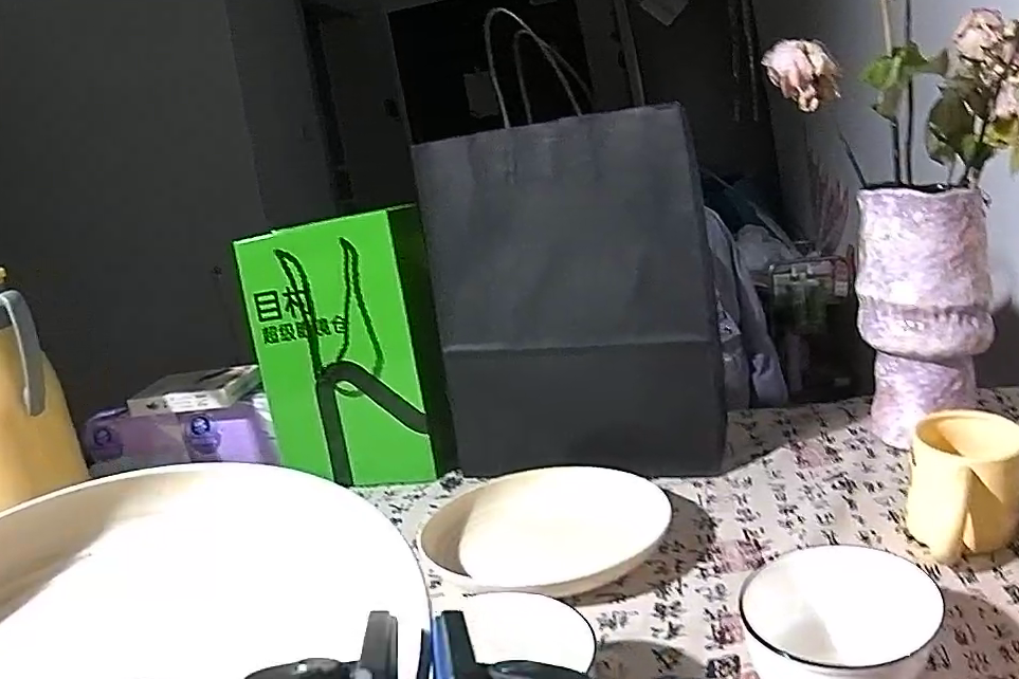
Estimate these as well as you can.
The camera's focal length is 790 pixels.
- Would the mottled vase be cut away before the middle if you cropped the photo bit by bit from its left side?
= no
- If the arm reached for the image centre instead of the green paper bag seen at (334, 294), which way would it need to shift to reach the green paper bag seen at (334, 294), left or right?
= left
